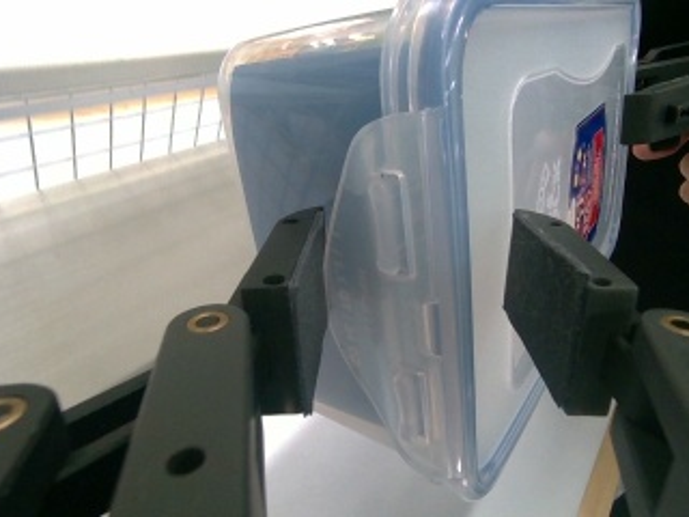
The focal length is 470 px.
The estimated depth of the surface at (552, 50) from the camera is 6.0 inches.
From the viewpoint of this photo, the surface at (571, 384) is 3.2 inches away.
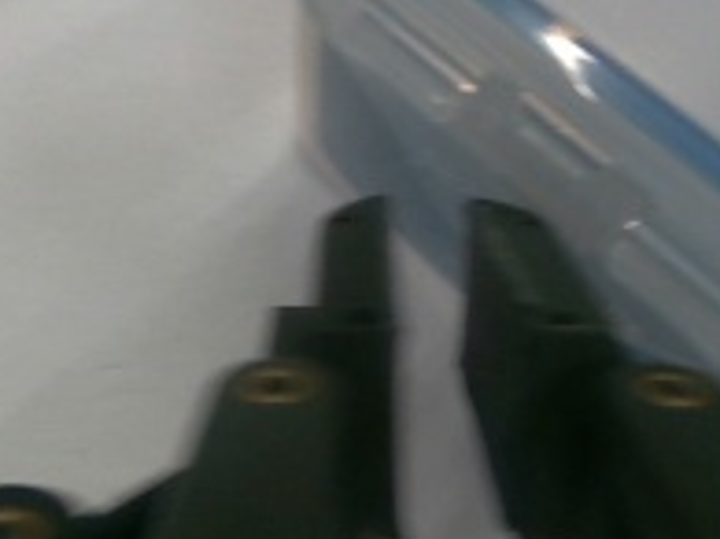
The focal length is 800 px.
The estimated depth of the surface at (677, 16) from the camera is 7.5 inches.
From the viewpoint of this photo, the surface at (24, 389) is 5.3 inches away.
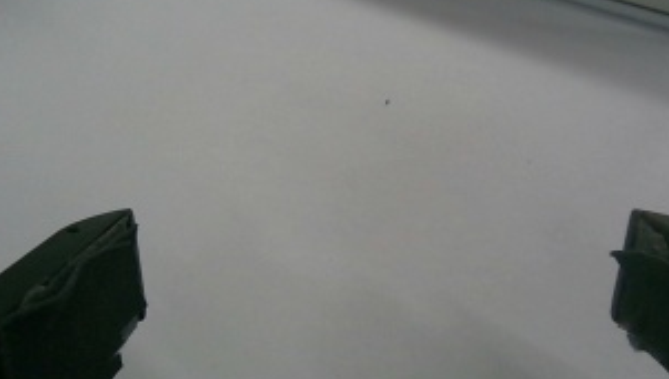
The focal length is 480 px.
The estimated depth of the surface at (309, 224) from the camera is 6.2 inches.
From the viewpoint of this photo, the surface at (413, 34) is 8.0 inches away.
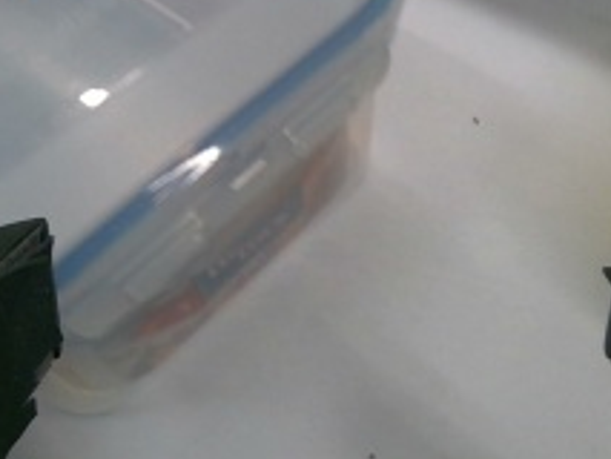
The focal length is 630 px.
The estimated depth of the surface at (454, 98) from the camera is 8.0 inches.
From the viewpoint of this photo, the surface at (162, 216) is 4.3 inches away.
